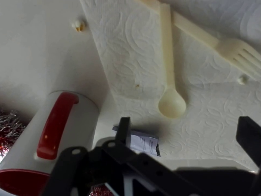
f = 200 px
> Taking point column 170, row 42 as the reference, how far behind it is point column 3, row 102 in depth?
11.0 centimeters.
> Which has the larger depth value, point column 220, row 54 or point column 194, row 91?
Point column 194, row 91.
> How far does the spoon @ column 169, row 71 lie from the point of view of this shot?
21.1 centimeters.
